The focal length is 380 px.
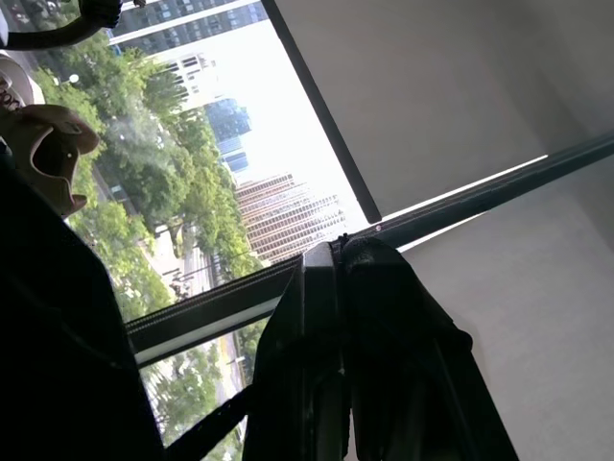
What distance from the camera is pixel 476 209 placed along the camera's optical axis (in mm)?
708

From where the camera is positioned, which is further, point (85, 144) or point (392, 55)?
point (392, 55)

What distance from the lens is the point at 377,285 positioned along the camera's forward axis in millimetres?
67

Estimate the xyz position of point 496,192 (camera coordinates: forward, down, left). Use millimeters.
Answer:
(716, -74, -370)

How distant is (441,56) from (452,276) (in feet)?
1.481

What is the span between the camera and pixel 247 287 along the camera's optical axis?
704 millimetres

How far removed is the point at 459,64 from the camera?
2.560ft

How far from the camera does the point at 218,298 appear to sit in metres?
0.701

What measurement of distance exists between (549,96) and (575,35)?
161 millimetres

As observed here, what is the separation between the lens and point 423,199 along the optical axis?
0.719 m

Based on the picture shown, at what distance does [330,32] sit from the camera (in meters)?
0.752

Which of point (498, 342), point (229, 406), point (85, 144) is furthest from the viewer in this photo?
point (498, 342)

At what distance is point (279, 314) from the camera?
0.069m

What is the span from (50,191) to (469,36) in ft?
2.696

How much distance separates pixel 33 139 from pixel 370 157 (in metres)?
0.529

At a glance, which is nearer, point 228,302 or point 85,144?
point 85,144

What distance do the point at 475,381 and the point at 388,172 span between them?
69.3 centimetres

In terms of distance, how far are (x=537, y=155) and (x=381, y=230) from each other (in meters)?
0.383

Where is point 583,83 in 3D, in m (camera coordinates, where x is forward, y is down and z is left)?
(0.809, -0.320, -0.608)

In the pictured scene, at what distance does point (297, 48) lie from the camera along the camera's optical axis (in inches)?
28.96

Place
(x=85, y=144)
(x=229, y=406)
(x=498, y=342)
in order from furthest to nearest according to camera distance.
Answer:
(x=498, y=342)
(x=85, y=144)
(x=229, y=406)

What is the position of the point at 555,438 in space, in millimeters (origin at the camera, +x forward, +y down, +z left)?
(621, 339, -419)

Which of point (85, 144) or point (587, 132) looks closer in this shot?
point (85, 144)
